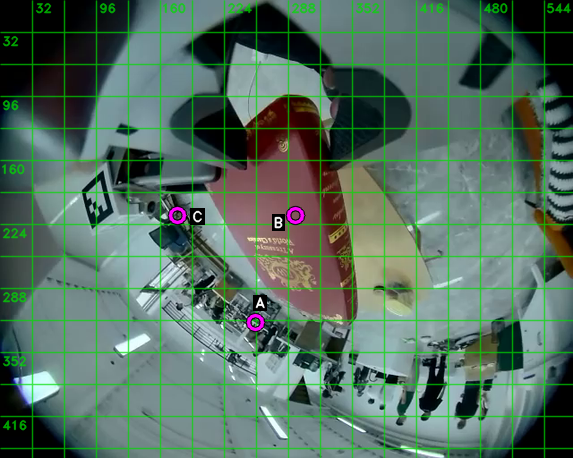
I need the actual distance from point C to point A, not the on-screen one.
about 335 cm

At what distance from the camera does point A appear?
about 326 cm

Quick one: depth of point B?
about 10 cm

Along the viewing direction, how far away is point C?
about 254 cm

